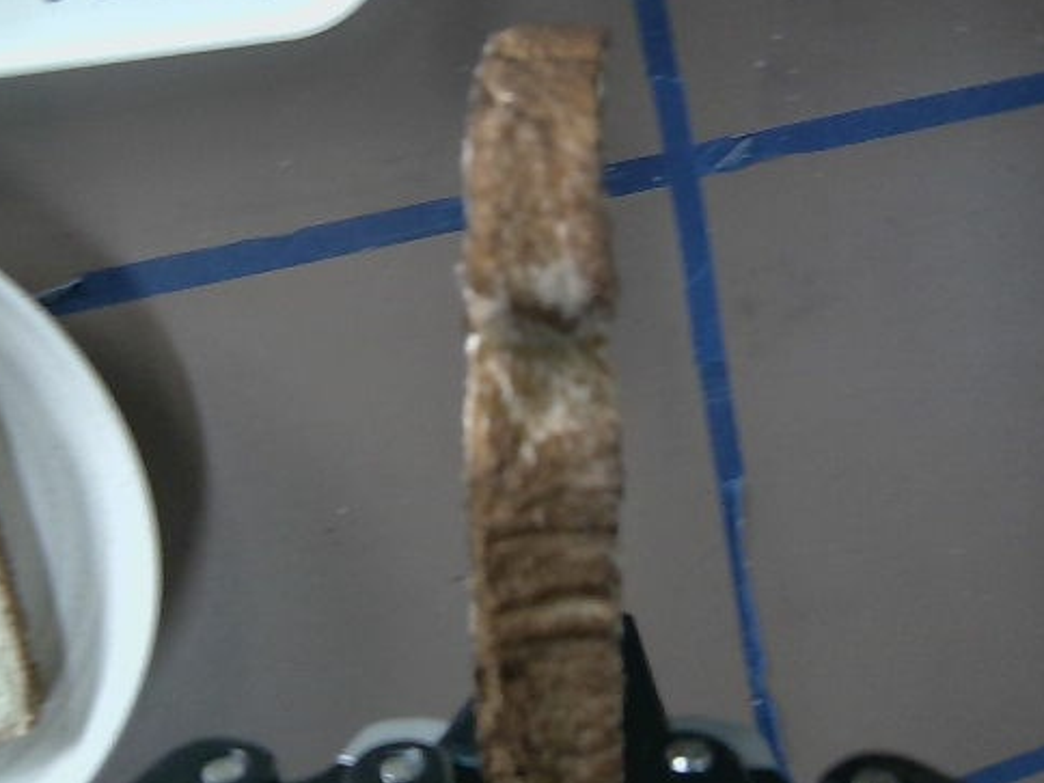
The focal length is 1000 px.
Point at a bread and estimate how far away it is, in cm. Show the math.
Pixel: (542, 454)
Edges: (464, 431), (617, 429)
Size in pixels = sqrt((617 - 464)**2 + (431 - 429)**2) = 153 px
Real size ~ 1.5 cm
Distance from the camera = focal length * real size / size in pixels = 1000 * 1.5 / 153 = 9.8 cm
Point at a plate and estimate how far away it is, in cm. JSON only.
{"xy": [44, 423], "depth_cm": 26.1}
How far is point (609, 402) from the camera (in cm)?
9.8
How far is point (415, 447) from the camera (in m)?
0.294
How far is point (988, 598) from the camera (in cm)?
34.6
